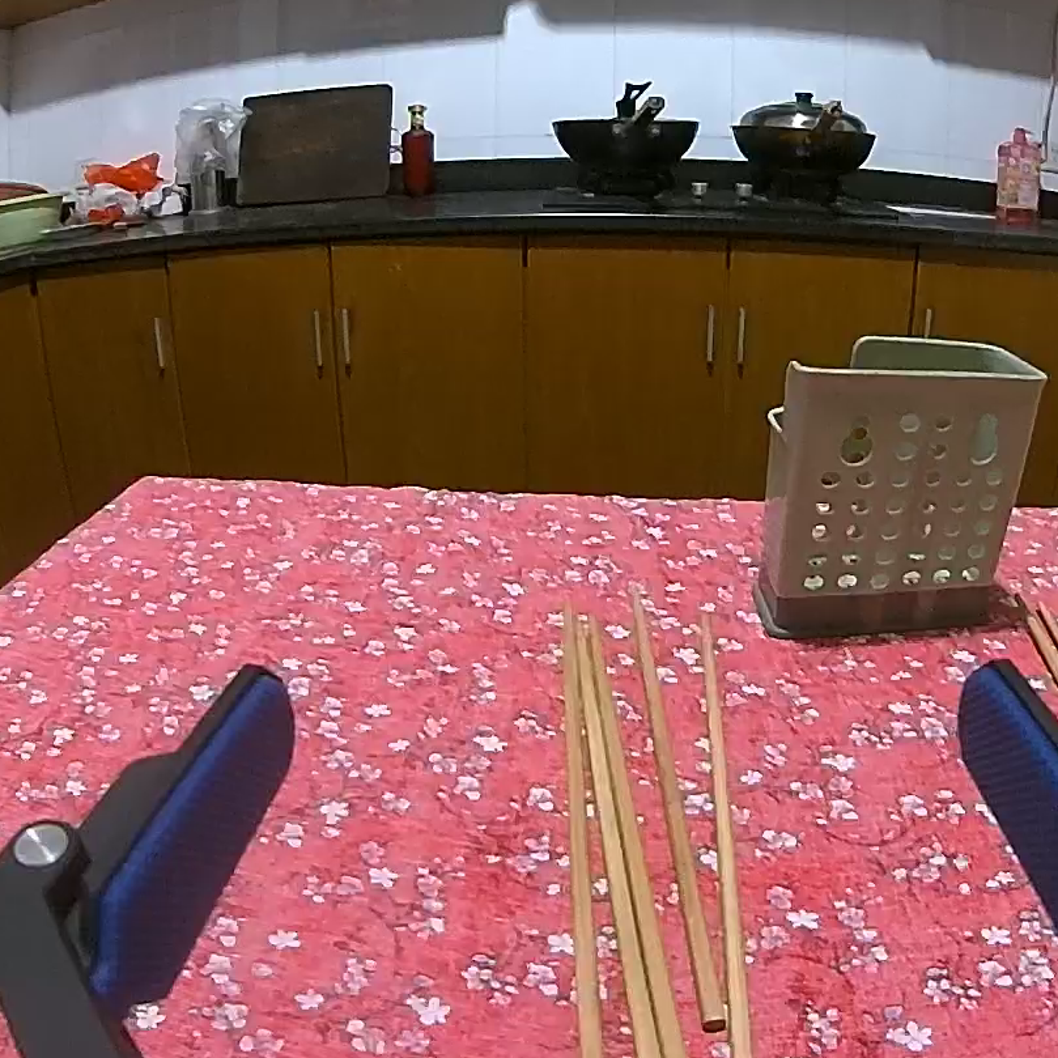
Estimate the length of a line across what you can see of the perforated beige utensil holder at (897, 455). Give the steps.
Physical span ≈ 15.6 cm
Opposite edges: (888, 630), (912, 339)
Apparent span = √((912 − 888)² + (630 − 339)²) = 292 px
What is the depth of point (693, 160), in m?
1.94
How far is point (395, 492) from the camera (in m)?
0.56
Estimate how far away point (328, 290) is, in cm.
146.5
